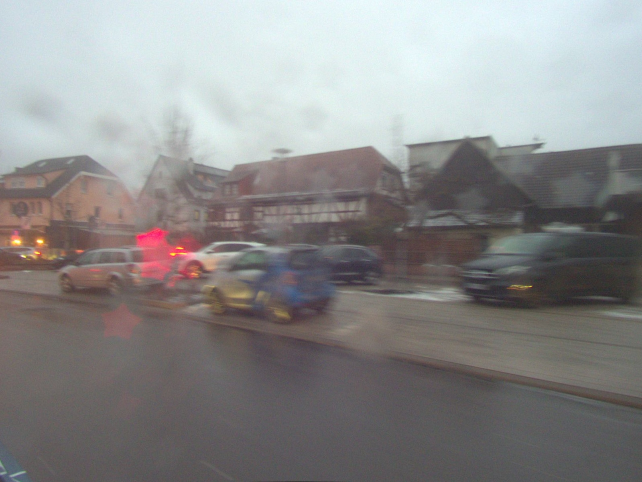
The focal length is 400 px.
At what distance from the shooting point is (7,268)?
23.3 meters

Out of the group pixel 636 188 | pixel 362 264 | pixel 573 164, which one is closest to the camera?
pixel 362 264

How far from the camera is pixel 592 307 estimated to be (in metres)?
9.34

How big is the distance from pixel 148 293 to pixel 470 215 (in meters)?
21.7

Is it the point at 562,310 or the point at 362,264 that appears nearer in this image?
the point at 562,310

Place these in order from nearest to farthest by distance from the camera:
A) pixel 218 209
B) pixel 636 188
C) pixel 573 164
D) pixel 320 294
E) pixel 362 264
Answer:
pixel 320 294
pixel 362 264
pixel 636 188
pixel 573 164
pixel 218 209

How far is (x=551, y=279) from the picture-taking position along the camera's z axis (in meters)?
9.56

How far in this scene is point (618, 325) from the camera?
23.5 ft

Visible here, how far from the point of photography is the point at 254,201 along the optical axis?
1492 inches

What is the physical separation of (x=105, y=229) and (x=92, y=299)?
39.5 meters

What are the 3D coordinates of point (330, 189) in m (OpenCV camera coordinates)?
(0.81, -4.32, 34.50)

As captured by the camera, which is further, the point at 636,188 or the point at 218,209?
the point at 218,209

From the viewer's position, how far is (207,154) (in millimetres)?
11506

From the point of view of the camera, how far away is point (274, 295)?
798 centimetres

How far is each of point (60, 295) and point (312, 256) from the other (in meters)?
9.12

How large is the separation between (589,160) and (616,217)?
823 centimetres

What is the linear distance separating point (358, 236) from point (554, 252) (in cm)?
1700

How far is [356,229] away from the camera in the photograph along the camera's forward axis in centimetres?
2666

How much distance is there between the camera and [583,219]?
105 feet

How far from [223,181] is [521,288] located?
36.0 metres

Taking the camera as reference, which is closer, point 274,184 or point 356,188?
point 356,188

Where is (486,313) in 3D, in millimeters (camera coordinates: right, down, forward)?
(3919, 1672, 9698)

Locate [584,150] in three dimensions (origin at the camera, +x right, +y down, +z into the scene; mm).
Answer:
(22532, -7543, 35343)
